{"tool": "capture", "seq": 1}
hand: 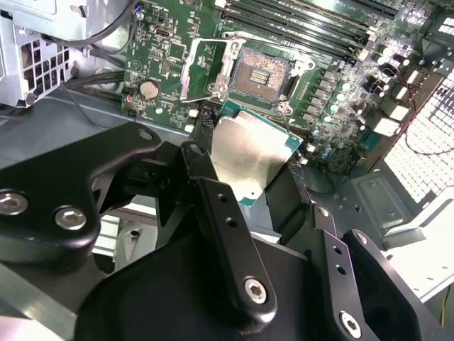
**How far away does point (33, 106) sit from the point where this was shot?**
29.7 centimeters

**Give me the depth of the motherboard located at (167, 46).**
29.2 centimeters

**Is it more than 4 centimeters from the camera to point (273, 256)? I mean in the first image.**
Yes

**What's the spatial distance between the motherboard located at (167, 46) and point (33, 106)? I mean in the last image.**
15.7 centimeters

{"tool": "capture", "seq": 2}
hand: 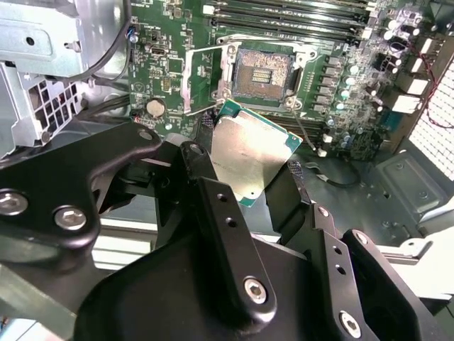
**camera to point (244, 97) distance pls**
31.4 centimeters

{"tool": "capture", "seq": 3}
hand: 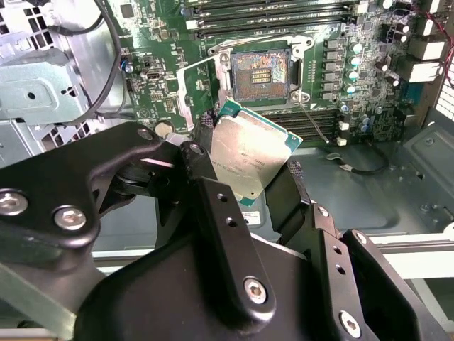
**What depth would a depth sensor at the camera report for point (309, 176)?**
30.2 centimeters

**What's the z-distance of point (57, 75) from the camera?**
21.2 centimeters

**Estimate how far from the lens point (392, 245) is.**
21.4 centimeters

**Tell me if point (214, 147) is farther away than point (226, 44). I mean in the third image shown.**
No

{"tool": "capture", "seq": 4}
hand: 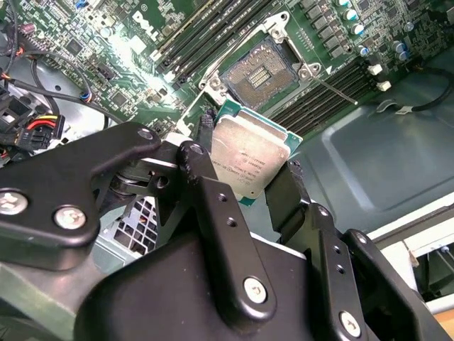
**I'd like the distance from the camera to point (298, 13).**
24.0 centimeters

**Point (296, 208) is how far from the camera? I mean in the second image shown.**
12.8 centimeters

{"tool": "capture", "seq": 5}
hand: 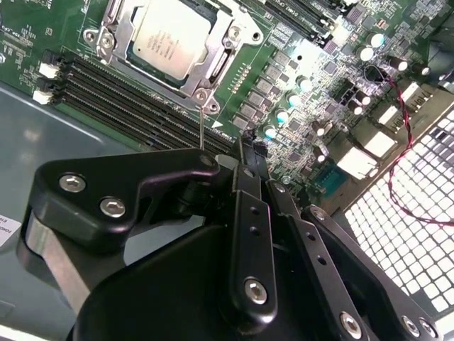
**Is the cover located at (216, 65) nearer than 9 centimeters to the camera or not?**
No

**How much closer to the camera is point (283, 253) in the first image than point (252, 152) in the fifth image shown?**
5.6 centimeters

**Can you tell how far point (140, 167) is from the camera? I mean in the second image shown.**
10.4 centimeters

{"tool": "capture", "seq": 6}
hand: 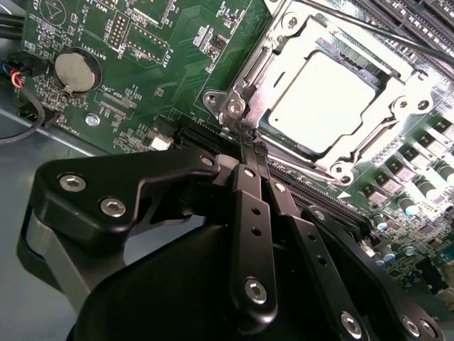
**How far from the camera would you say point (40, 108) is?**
14.3 centimeters

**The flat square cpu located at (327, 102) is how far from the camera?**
13.8 centimeters

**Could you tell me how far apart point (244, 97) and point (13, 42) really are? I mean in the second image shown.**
20.9 centimeters

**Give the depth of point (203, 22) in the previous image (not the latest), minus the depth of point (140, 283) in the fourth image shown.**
11.3 centimeters

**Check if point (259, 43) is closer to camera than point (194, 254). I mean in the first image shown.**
No

